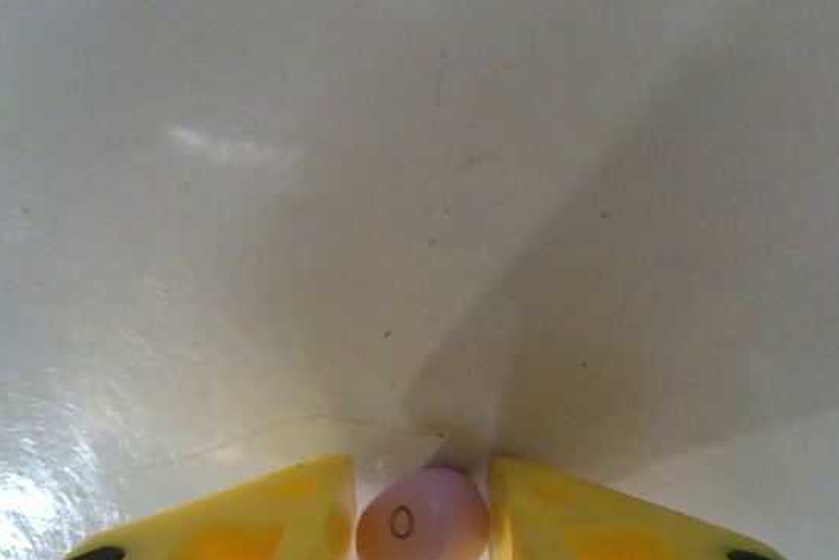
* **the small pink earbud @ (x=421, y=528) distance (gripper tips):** 10 mm.
